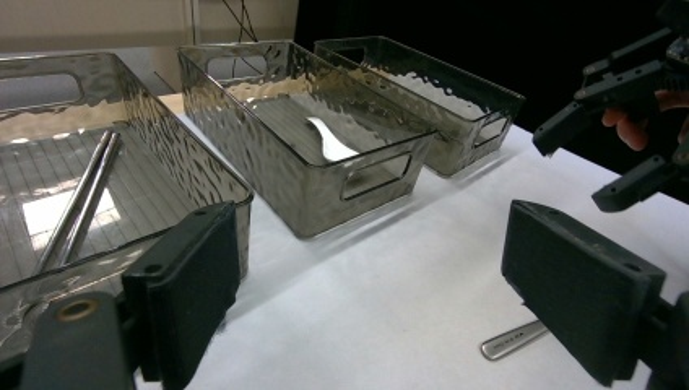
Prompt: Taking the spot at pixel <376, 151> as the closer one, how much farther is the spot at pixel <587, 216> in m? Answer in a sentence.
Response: I'd say 0.122 m.

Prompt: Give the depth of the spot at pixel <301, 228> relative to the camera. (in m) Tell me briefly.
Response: 0.290 m.

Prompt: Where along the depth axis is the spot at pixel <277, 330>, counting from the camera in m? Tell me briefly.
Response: 0.231 m.

